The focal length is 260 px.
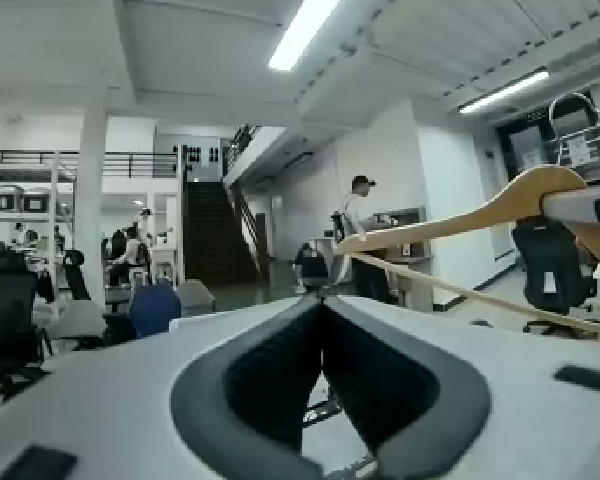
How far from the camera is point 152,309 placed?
2.07 metres

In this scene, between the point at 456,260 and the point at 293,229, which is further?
the point at 293,229

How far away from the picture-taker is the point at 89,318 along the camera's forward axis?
5.519 ft

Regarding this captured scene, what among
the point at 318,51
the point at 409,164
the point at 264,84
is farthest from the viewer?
the point at 409,164

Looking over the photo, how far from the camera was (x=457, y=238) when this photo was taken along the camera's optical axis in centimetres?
312.9

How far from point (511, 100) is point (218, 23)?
4057 mm

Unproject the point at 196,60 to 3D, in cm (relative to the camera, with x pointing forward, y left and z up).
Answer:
(198.9, 101.0, 161.8)

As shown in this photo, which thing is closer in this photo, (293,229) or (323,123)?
(323,123)

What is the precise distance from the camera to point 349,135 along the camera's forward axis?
3981mm

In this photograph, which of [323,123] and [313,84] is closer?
[313,84]

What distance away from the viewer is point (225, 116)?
281.1cm

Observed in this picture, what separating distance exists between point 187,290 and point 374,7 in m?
3.03

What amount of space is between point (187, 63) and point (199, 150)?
13.366ft

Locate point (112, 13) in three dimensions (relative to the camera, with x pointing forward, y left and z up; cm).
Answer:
(108.6, 126.6, 135.9)

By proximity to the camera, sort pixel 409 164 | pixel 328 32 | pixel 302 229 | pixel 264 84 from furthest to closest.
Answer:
pixel 302 229
pixel 409 164
pixel 264 84
pixel 328 32

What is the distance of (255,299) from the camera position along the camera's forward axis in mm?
3658

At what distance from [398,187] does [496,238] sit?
6.356ft

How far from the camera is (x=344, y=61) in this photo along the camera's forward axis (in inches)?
80.82

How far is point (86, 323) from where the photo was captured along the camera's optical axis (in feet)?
5.42

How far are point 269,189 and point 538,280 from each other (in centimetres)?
540.5

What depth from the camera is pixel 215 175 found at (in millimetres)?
6083

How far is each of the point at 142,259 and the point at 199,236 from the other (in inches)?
44.03

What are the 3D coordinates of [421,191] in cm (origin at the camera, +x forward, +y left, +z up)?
(298.8, -148.1, 55.0)
